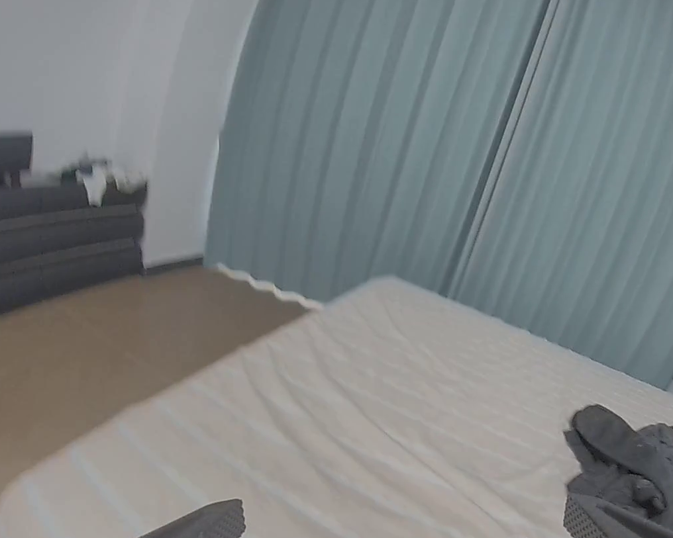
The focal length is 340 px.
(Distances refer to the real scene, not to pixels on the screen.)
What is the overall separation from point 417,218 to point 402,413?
1300 mm

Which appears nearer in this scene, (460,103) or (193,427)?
(193,427)

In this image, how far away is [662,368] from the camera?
1.259m

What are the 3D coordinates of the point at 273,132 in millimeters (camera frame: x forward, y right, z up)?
(2015, -381, 805)

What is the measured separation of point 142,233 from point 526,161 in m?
2.046

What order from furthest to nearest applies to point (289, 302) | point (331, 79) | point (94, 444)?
1. point (289, 302)
2. point (331, 79)
3. point (94, 444)

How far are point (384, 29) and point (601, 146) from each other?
123.6 centimetres

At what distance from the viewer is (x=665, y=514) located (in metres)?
0.277

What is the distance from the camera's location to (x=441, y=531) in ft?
1.115

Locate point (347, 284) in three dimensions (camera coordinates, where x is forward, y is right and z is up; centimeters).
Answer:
(200.6, 6.2, -8.6)

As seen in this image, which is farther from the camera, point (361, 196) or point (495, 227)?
point (361, 196)

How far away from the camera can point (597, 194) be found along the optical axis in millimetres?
1327

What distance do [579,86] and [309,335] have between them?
1.641m

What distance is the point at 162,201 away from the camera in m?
1.964

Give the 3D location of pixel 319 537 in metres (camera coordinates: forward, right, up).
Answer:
(0.311, -0.031, -0.293)

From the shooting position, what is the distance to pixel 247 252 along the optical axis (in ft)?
7.398

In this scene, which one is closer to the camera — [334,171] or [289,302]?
[334,171]

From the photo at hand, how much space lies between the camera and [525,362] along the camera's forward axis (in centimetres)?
97.2

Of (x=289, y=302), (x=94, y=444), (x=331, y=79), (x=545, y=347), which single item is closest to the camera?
(x=94, y=444)

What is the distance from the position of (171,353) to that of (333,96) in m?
1.505

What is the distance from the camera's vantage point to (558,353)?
3.752 feet

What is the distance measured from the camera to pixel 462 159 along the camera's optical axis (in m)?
1.598

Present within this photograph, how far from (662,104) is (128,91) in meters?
2.689
